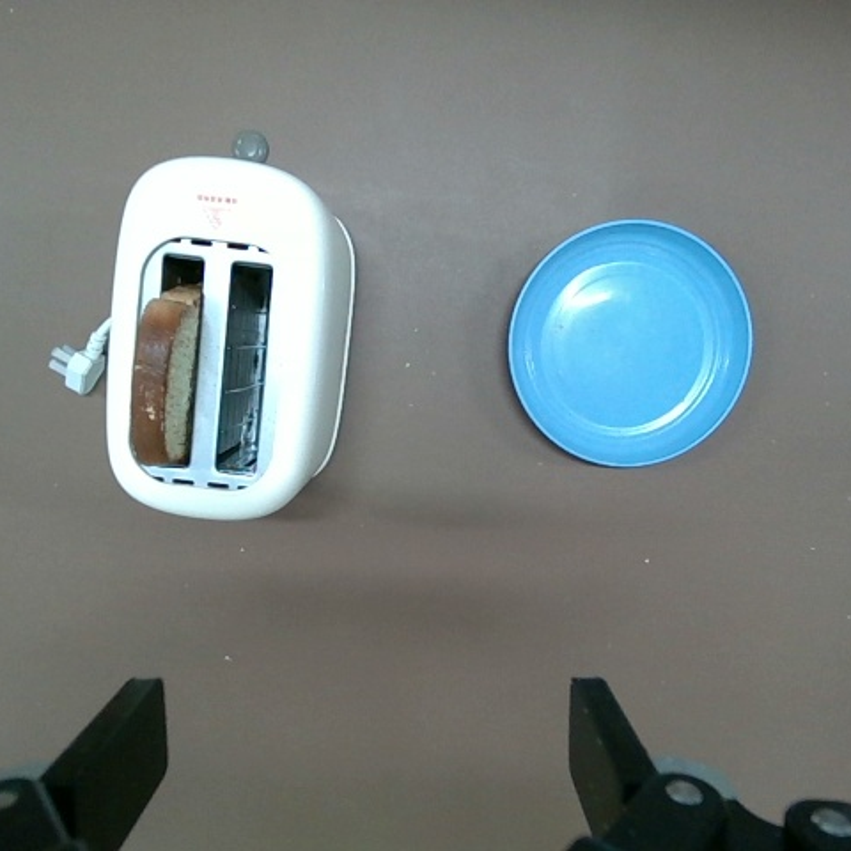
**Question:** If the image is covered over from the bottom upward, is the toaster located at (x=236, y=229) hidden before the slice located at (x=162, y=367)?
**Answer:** no

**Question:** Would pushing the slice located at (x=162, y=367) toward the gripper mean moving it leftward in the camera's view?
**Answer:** no

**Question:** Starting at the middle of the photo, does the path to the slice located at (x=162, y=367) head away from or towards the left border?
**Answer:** towards

